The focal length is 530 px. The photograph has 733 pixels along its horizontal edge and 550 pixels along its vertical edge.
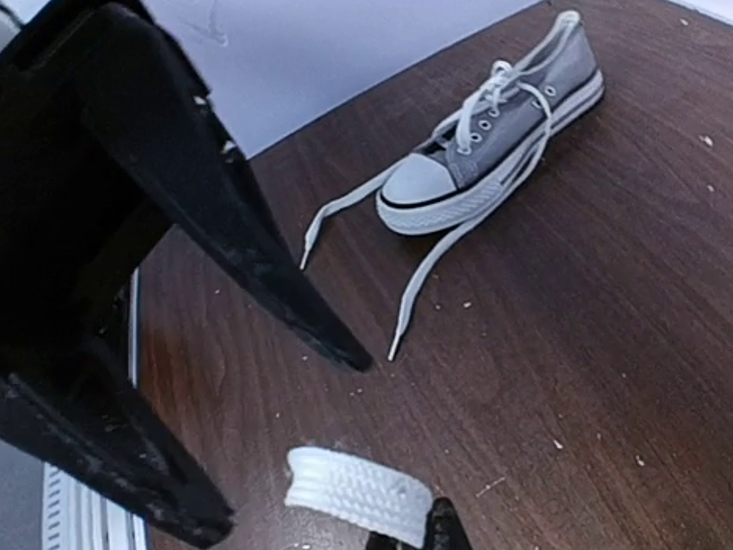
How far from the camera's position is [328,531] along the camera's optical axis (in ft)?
0.983

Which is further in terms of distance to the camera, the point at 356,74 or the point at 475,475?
the point at 356,74

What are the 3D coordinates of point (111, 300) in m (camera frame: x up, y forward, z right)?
(-0.008, 0.143, -0.074)

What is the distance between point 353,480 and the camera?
0.260 feet

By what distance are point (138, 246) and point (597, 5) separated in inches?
24.80

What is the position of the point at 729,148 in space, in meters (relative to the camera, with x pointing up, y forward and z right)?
(0.096, 0.340, 0.284)

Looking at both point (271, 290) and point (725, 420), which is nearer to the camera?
point (271, 290)

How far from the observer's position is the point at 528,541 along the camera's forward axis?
24.7 cm

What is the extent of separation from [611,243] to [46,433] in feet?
1.134

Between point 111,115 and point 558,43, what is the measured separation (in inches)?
16.88

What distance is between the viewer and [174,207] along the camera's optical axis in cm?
9.2

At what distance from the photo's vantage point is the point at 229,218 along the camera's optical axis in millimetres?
93

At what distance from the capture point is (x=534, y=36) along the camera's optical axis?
22.03 inches

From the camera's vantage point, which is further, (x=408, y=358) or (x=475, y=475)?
(x=408, y=358)

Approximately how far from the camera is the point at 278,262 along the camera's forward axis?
3.74 inches

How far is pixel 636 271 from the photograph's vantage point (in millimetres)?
318

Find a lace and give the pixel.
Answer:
[357,489]
